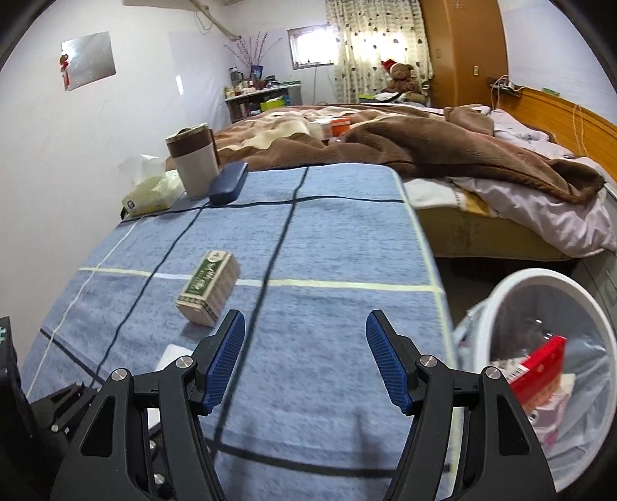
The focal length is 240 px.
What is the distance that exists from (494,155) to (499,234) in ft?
0.697

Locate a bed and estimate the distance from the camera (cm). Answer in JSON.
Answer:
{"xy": [424, 147], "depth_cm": 53.5}

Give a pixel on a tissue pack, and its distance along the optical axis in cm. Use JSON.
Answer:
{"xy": [152, 193], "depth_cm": 38.6}

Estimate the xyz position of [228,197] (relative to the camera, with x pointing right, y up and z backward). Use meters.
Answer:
(-0.120, 0.096, -0.365)

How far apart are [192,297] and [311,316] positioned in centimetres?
10.2

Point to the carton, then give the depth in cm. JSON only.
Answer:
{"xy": [208, 291], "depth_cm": 18.9}

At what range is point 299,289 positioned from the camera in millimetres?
214

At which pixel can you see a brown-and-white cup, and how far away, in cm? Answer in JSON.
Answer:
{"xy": [195, 162], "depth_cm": 37.1}

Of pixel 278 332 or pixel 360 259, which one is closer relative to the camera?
pixel 278 332

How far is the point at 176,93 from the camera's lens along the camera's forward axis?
4.539 feet

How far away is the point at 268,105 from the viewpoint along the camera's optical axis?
78.75 inches

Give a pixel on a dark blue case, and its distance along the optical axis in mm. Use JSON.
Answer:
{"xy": [228, 188], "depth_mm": 371}

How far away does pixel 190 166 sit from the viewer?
1.222 feet

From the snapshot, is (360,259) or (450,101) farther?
(450,101)

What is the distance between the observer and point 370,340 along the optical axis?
10.7 centimetres

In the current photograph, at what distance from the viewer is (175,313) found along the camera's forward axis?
211 millimetres

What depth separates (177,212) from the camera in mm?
383

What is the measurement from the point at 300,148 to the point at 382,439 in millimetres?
623

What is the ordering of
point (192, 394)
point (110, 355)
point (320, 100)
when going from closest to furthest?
point (192, 394) < point (110, 355) < point (320, 100)

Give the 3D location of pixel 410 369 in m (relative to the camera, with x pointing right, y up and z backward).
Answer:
(0.037, -0.039, -0.069)

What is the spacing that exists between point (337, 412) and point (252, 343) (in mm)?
87

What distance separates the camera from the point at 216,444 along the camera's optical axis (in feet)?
0.383

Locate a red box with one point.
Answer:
[540, 366]
